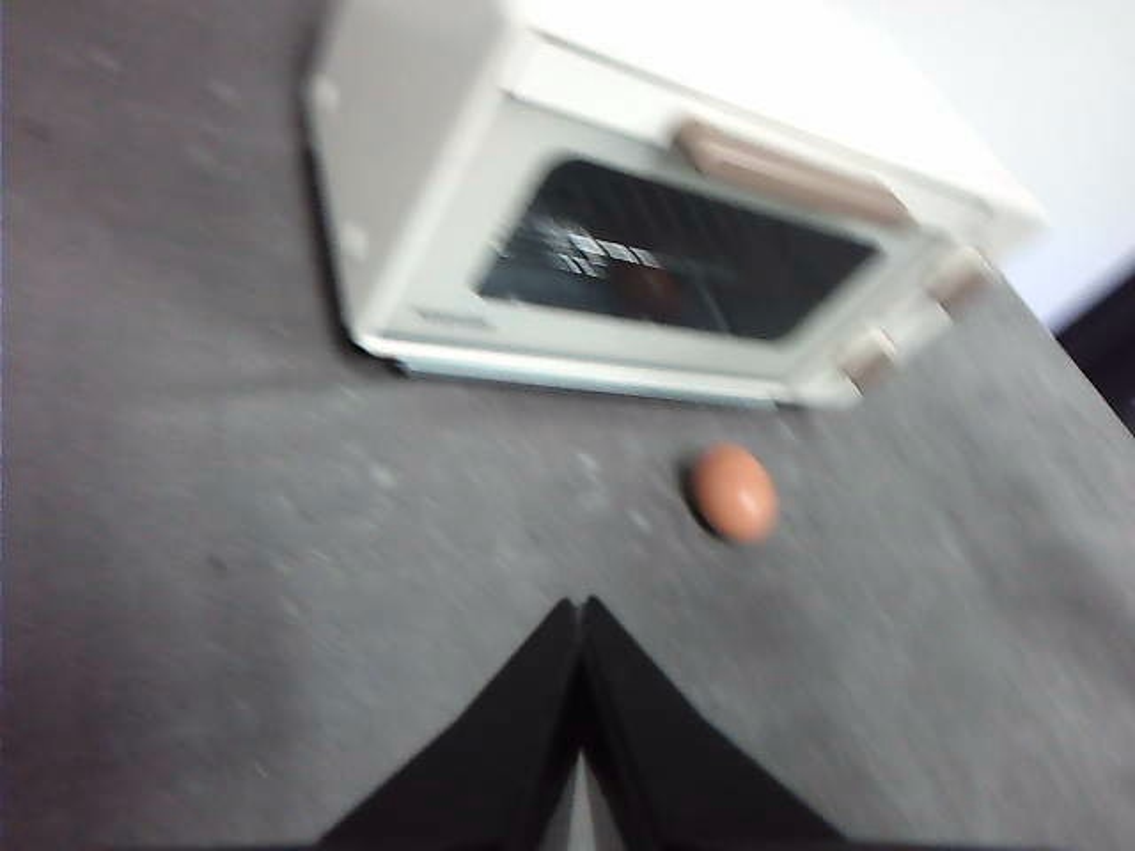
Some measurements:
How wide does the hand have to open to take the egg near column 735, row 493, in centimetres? 5.3
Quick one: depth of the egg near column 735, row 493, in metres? 0.467
